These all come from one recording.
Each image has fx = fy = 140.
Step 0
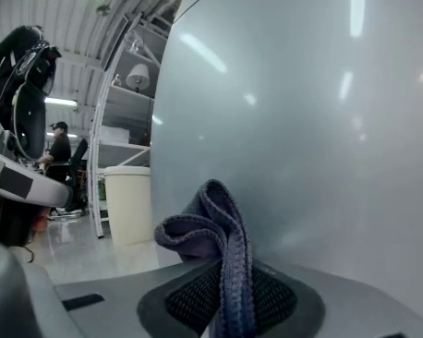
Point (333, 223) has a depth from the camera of 7 cm.
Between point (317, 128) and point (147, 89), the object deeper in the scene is point (147, 89).
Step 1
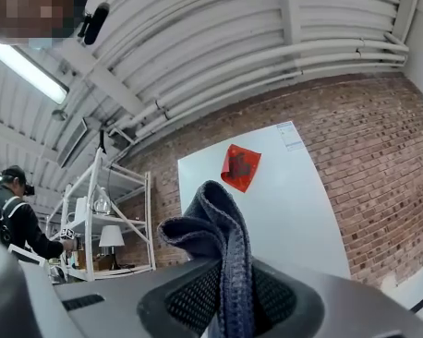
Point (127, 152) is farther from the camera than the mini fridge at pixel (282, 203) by 152 cm.
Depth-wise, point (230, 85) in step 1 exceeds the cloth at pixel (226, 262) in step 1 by 123 cm.
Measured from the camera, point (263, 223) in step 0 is 11 cm away.
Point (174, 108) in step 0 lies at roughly 20 cm from the camera.
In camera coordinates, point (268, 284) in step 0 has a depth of 6 cm.
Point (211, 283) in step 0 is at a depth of 7 cm.
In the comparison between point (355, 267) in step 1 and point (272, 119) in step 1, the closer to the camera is point (355, 267) in step 1.
